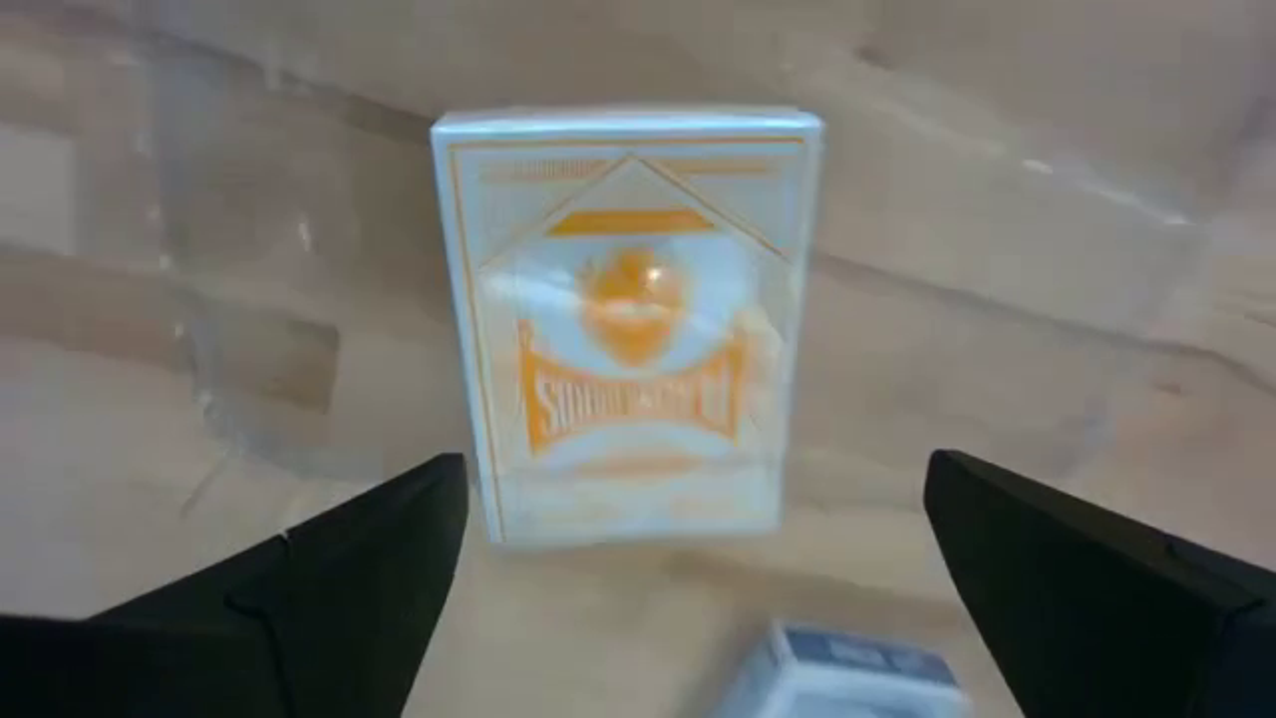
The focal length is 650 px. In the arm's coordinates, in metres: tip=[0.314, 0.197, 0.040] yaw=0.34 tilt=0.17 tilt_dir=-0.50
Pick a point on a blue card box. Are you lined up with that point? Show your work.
Blue card box: pixel (848, 675)
Going straight down, the gripper lands at: (677, 397)
Gap right in the image ~ 0.055 m
Gap up in the image ~ -0.103 m
Image right, in the arm's axes = (cos(yaw), sin(yaw)) = (cos(0.34), sin(0.34)) = (0.943, 0.333)
Image up, in the arm's axes = (-sin(yaw), cos(yaw)) = (-0.333, 0.943)
Move = gap right * image right + gap up * image up = 0.055 * (0.943, 0.333) + (-0.103) * (-0.333, 0.943) = (0.086, -0.079) m
Goal = tip + move = (0.314, 0.197) + (0.086, -0.079) = (0.400, 0.118) m
Length of the move = sqrt(0.086**2 + (-0.079)**2) = 0.117 m
Lined up (within 0.02 m)? 0.117 >= 0.02, so no
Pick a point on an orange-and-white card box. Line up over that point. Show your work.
Orange-and-white card box: pixel (627, 352)
Going straight down, the gripper lands at: (677, 397)
Gap right in the image ~ -0.010 m
Gap up in the image ~ 0.011 m
Image right, in the arm's axes = (cos(yaw), sin(yaw)) = (cos(0.34), sin(0.34)) = (0.943, 0.333)
Image up, in the arm's axes = (-sin(yaw), cos(yaw)) = (-0.333, 0.943)
Move = gap right * image right + gap up * image up = -0.010 * (0.943, 0.333) + 0.011 * (-0.333, 0.943) = (-0.013, 0.007) m
Goal = tip + move = (0.314, 0.197) + (-0.013, 0.007) = (0.301, 0.204) m
Length of the move = sqrt((-0.013)**2 + 0.007**2) = 0.015 m
Already lined up (within 0.02 m)? 0.015 < 0.02, so yes
